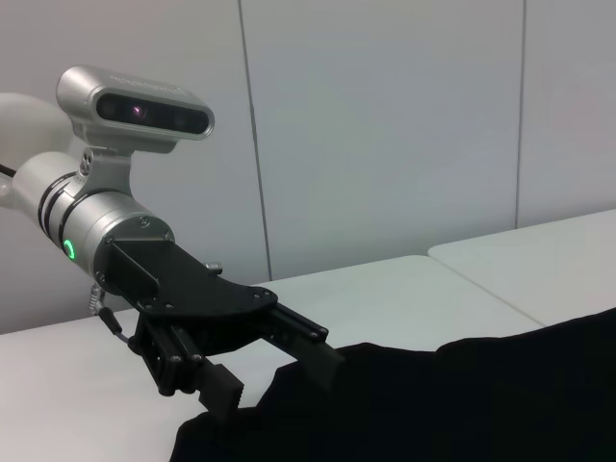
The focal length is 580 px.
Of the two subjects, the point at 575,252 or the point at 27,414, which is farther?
the point at 575,252

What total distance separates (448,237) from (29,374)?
1.968ft

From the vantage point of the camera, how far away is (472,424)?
0.453 metres

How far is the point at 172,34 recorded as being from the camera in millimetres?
715

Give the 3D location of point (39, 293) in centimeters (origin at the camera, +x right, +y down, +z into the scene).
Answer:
(-36.2, 8.0, 77.8)

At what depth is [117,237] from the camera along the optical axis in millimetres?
392

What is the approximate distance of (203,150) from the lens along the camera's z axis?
772mm

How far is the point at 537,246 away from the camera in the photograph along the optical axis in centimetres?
81.8

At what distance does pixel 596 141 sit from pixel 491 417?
609mm

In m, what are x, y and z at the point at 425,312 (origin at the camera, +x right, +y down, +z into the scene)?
(0.127, 0.090, 0.658)

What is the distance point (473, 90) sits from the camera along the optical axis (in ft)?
2.726

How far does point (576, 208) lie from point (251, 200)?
0.525 meters

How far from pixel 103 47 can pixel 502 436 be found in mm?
602

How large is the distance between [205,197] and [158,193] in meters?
0.062

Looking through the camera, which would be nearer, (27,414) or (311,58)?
(27,414)

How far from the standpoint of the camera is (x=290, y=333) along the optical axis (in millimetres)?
363

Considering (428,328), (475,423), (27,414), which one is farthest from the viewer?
(428,328)

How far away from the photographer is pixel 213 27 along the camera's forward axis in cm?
72.2

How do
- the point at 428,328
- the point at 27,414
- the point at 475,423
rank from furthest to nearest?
the point at 428,328 → the point at 27,414 → the point at 475,423

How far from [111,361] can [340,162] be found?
0.400 meters

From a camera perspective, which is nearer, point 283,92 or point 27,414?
point 27,414

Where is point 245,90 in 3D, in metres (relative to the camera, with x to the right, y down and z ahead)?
(-0.088, -0.184, 0.757)

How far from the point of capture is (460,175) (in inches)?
34.38
